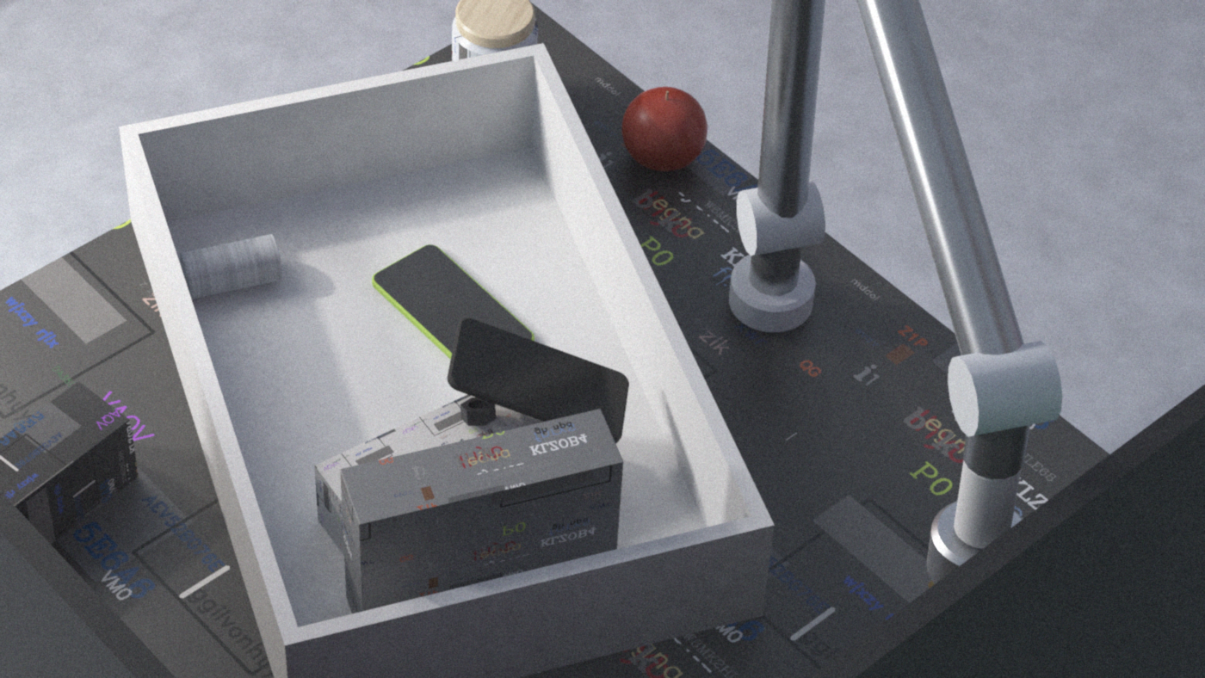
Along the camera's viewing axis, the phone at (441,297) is 8.3 ft out.
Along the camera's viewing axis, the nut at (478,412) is 7.6 ft out.
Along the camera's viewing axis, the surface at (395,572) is 7.2 ft out.
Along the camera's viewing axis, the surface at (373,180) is 8.6 ft out.
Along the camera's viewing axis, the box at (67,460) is 7.5 ft out.
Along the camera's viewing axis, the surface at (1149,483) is 6.7 ft out.
